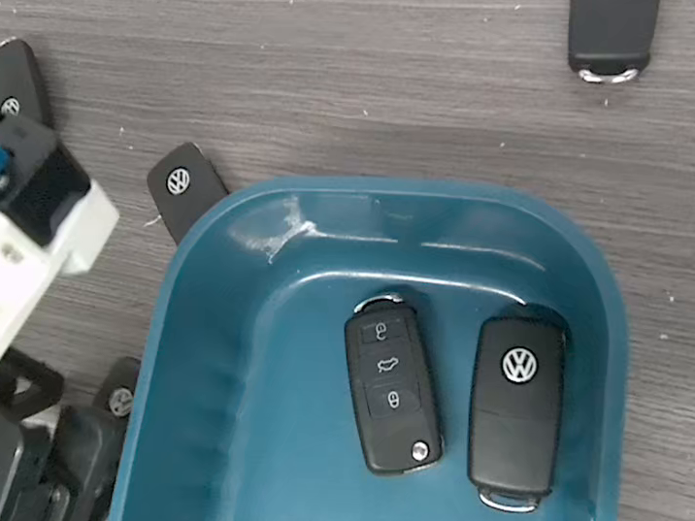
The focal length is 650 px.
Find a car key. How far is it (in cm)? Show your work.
Position in the image: (394, 399)
Endpoints: (375, 298), (406, 470)
Span in pixels = √((406 − 375)² + (470 − 298)²) = 175 px
True span ≈ 6.6 cm
Distance = focal length × true span ÷ span in pixels = 650 × 6.6 ÷ 175 = 24.5 cm
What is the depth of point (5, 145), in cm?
20.1
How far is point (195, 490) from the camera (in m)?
0.278
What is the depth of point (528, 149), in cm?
28.9
